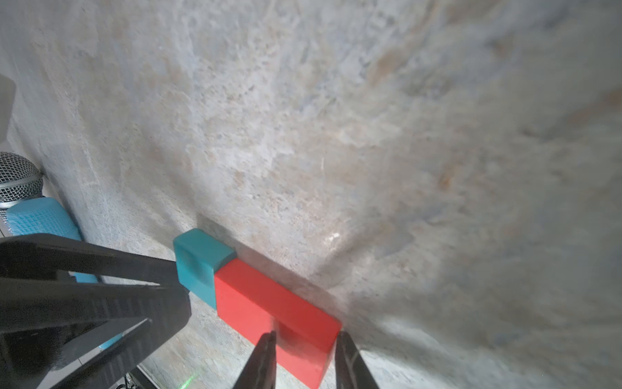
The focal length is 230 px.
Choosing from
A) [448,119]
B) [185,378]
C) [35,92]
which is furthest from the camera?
[185,378]

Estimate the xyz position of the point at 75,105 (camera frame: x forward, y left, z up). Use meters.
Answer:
(0.166, 0.171, 0.060)

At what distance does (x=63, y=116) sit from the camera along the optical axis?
184 mm

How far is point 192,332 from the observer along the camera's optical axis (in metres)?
0.194

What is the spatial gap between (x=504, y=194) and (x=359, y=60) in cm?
4.8

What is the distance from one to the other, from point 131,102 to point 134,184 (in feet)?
0.189

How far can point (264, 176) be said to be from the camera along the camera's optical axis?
94mm

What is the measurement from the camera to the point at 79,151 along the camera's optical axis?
192 millimetres

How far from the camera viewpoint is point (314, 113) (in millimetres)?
75

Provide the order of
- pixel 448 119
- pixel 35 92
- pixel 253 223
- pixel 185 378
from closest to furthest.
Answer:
pixel 448 119 → pixel 253 223 → pixel 35 92 → pixel 185 378

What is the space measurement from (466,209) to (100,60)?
0.618 feet

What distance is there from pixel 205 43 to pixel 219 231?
0.079m

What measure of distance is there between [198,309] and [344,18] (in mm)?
193

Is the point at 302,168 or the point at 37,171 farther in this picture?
the point at 37,171

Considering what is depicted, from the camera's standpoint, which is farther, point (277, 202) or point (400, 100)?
point (277, 202)

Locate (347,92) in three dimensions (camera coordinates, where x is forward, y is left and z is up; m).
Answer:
(0.068, -0.010, 0.027)

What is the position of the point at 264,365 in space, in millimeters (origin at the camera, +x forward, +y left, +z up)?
(71, 15, -51)

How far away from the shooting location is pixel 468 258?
65 mm

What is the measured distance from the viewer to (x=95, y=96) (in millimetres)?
147

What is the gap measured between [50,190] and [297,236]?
389 millimetres

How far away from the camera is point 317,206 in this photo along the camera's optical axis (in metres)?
0.085

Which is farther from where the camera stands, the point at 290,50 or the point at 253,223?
the point at 253,223

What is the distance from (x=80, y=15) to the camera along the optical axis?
12.5cm
